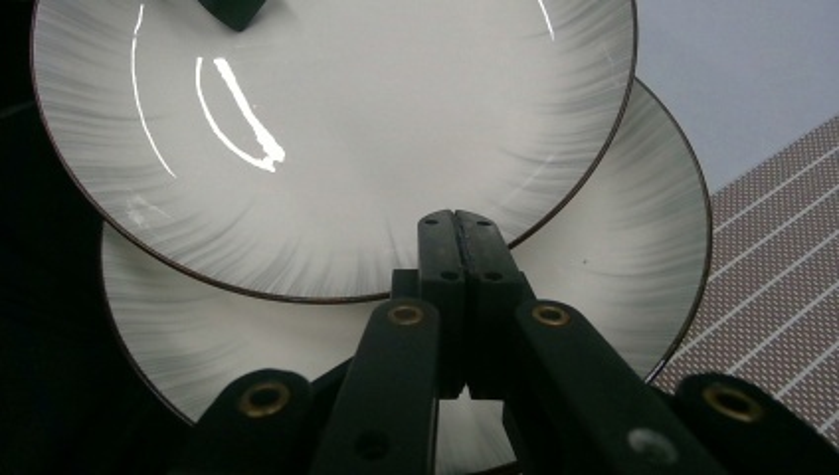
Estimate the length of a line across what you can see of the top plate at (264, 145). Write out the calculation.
Physical size ≈ 15.6 cm
Opposite edges: (60, 150), (602, 150)
Apparent size = 602 − 60 = 542 px
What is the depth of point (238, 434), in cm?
5.1
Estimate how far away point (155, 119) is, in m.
0.148
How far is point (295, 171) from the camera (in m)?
0.160
